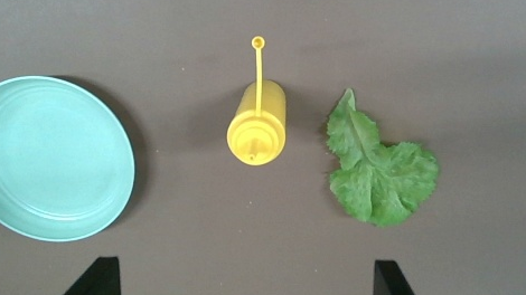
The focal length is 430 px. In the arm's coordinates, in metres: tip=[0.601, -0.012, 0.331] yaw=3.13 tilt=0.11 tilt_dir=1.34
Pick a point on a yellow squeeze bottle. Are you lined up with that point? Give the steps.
Yellow squeeze bottle: at (257, 127)
Going straight down, the gripper lands at: (268, 138)
Error right in the picture ≈ -0.008 m
Error up in the picture ≈ 0.009 m
Picture right, in the arm's axes = (cos(yaw), sin(yaw)) = (cos(3.13), sin(3.13)) = (-1.000, 0.012)
Picture up, in the arm's axes = (-sin(yaw), cos(yaw)) = (-0.012, -1.000)
Move = error right × picture right + error up × picture up = -0.008 × (-1.000, 0.012) + 0.009 × (-0.012, -1.000) = (0.008, -0.009) m
Target = tip + move = (0.601, -0.012) + (0.008, -0.009) = (0.609, -0.021) m
Distance to move = √(0.008² + (-0.009)²) = 0.012 m
Lined up (within 0.02 m)? 0.012 < 0.02, so yes
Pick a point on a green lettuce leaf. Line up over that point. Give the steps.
Green lettuce leaf: at (382, 182)
Going straight down, the gripper lands at: (268, 138)
Error right in the picture ≈ 0.125 m
Error up in the picture ≈ -0.095 m
Picture right, in the arm's axes = (cos(yaw), sin(yaw)) = (cos(3.13), sin(3.13)) = (-1.000, 0.012)
Picture up, in the arm's axes = (-sin(yaw), cos(yaw)) = (-0.012, -1.000)
Move = error right × picture right + error up × picture up = 0.125 × (-1.000, 0.012) + (-0.095) × (-0.012, -1.000) = (-0.124, 0.097) m
Target = tip + move = (0.601, -0.012) + (-0.124, 0.097) = (0.477, 0.085) m
Distance to move = √((-0.124)² + 0.097²) = 0.157 m
Lined up before the move (within 0.02 m)? 0.157 ≥ 0.02, so no
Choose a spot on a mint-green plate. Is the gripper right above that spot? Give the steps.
Mint-green plate: at (46, 158)
Going straight down, the gripper lands at: (268, 138)
Error right in the picture ≈ -0.264 m
Error up in the picture ≈ -0.065 m
Picture right, in the arm's axes = (cos(yaw), sin(yaw)) = (cos(3.13), sin(3.13)) = (-1.000, 0.012)
Picture up, in the arm's axes = (-sin(yaw), cos(yaw)) = (-0.012, -1.000)
Move = error right × picture right + error up × picture up = -0.264 × (-1.000, 0.012) + (-0.065) × (-0.012, -1.000) = (0.265, 0.062) m
Target = tip + move = (0.601, -0.012) + (0.265, 0.062) = (0.866, 0.050) m
Distance to move = √(0.265² + 0.062²) = 0.272 m
Lined up (within 0.02 m)? 0.272 ≥ 0.02, so no
